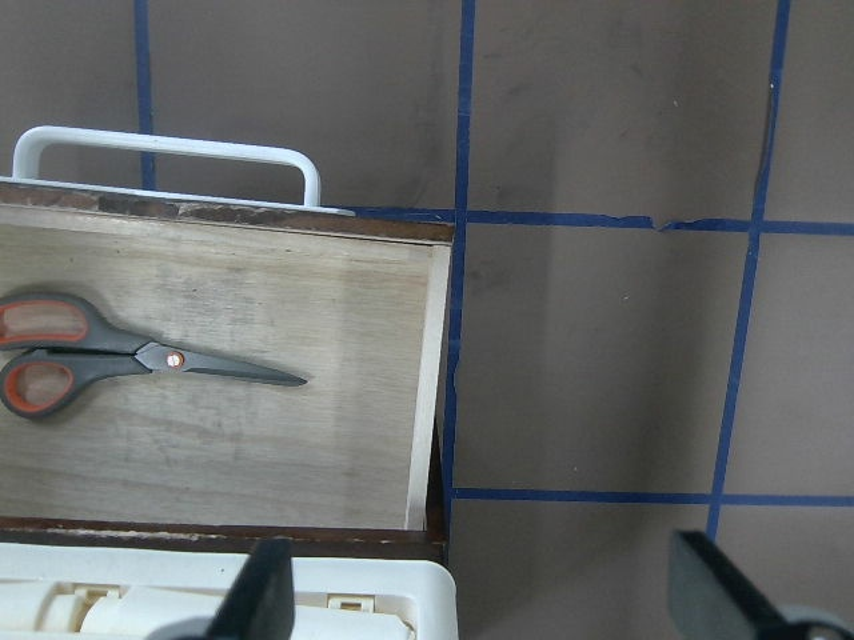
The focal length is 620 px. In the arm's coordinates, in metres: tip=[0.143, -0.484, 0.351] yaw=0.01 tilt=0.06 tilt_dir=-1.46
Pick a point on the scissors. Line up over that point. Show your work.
Scissors: at (119, 360)
Where the gripper would land: (442, 327)
Error right in the image ≈ -0.197 m
Error up in the image ≈ 0.007 m (measured in the arm's xy plane; from this camera angle, the point appears below the landing spot)
Image right, in the arm's axes = (cos(yaw), sin(yaw)) = (cos(0.01), sin(0.01)) = (1.000, 0.010)
Image up, in the arm's axes = (-sin(yaw), cos(yaw)) = (-0.010, 1.000)
Move = error right · image right + error up · image up = -0.197 · (1.000, 0.010) + 0.007 · (-0.010, 1.000) = (-0.197, 0.005) m
Target = tip + move = (0.143, -0.484) + (-0.197, 0.005) = (-0.054, -0.479) m
Distance to move = √((-0.197)² + 0.005²) = 0.197 m
Lined up already (within 0.02 m)? 0.197 ≥ 0.02, so no
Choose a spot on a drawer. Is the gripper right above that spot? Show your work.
Drawer: at (429, 388)
Where the gripper would land: (442, 327)
Error right in the image ≈ -0.012 m
Error up in the image ≈ -0.014 m
Image right, in the arm's axes = (cos(yaw), sin(yaw)) = (cos(0.01), sin(0.01)) = (1.000, 0.010)
Image up, in the arm's axes = (-sin(yaw), cos(yaw)) = (-0.010, 1.000)
Move = error right · image right + error up · image up = -0.012 · (1.000, 0.010) + (-0.014) · (-0.010, 1.000) = (-0.012, -0.014) m
Target = tip + move = (0.143, -0.484) + (-0.012, -0.014) = (0.131, -0.498) m
Distance to move = √((-0.012)² + (-0.014)²) = 0.018 m
Lined up (within 0.02 m)? 0.018 < 0.02, so yes
